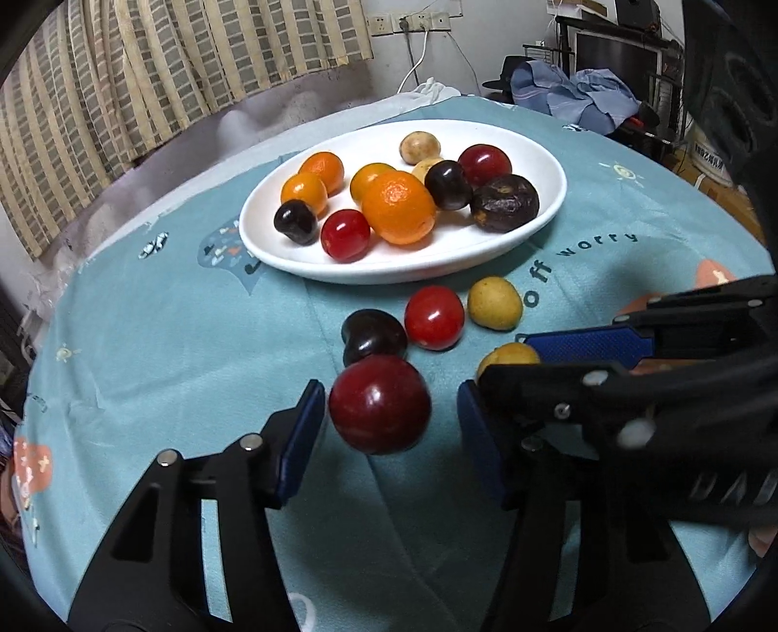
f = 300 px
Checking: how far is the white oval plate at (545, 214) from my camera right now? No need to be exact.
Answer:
14 centimetres
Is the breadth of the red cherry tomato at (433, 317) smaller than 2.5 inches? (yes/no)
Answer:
yes
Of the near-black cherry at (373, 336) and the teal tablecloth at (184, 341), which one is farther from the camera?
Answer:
the teal tablecloth
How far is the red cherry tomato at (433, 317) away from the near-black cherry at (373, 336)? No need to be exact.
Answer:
3 centimetres
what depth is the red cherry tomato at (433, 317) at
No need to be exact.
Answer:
13 centimetres
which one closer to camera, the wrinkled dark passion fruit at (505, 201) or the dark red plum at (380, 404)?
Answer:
the dark red plum
